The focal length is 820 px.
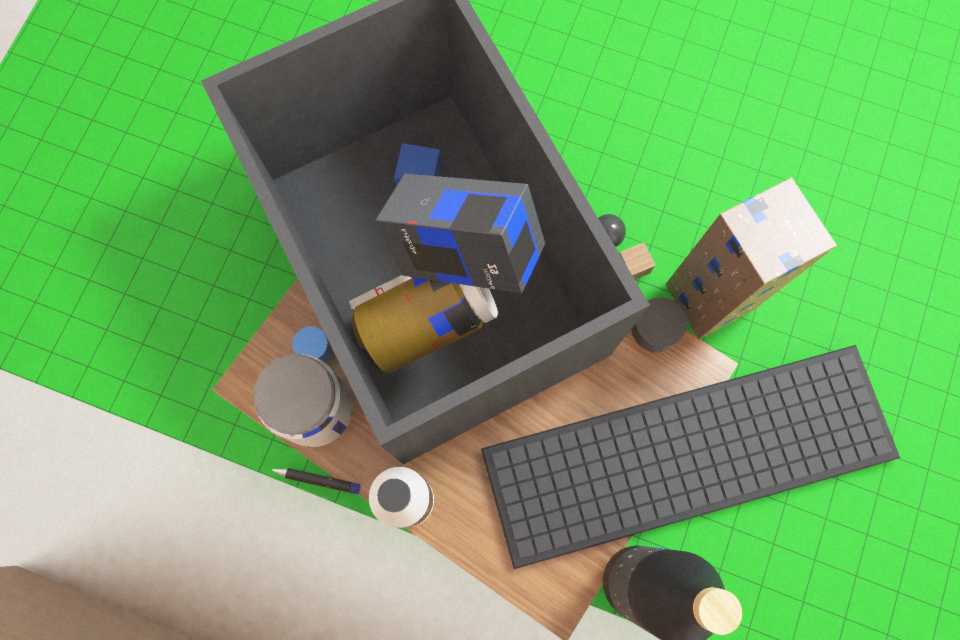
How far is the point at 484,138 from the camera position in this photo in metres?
0.944

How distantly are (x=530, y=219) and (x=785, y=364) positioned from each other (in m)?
0.384

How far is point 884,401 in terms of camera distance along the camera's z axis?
36.09 inches

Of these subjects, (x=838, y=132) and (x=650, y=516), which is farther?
(x=838, y=132)

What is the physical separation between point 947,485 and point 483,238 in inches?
23.74

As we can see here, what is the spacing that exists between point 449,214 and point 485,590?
38.90 inches

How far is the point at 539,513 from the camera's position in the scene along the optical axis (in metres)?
0.869

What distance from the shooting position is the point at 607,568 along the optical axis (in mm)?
857

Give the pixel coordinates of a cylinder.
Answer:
(312, 343)

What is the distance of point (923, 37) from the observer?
3.371ft

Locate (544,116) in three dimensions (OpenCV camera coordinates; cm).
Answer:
(7.8, -24.7, 100.0)

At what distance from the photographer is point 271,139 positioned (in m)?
0.893

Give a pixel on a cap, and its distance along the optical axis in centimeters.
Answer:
(660, 325), 90.5 centimeters

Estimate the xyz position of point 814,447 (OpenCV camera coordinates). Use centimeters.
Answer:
(36.0, 13.7, 88.7)

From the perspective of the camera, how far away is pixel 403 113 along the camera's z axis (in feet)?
3.223

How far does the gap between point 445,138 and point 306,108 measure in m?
0.184

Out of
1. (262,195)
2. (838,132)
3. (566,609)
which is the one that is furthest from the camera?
(838,132)

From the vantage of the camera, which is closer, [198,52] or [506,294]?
[506,294]

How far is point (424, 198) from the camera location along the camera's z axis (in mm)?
716
